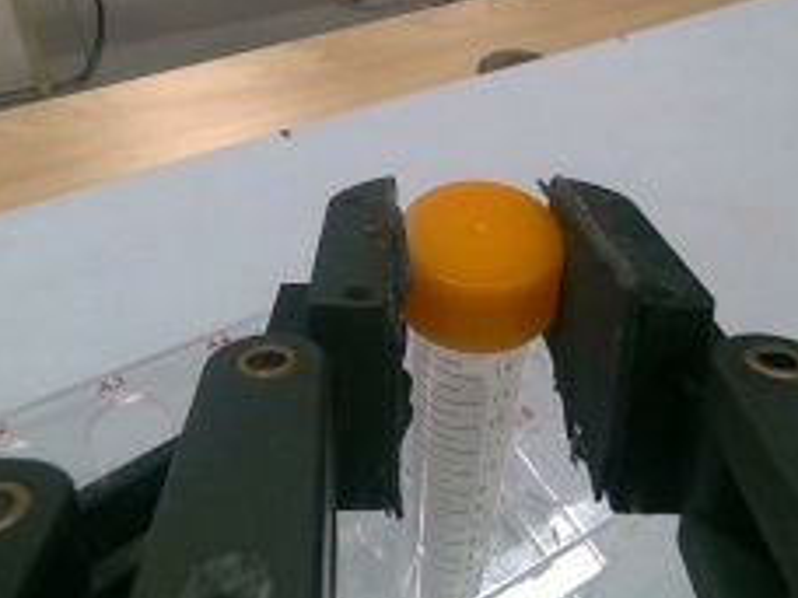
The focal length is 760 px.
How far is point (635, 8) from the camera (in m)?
0.478
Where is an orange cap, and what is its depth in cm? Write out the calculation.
Position in the image: (484, 267)
Endpoints: (407, 265), (561, 265)
Apparent size = 561 − 407 = 154 px
Physical size ≈ 1.9 cm
Distance = focal length × physical size ÷ apparent size = 760 × 1.9 ÷ 154 = 9.4 cm
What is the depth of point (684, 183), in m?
0.329
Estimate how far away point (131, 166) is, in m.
0.348
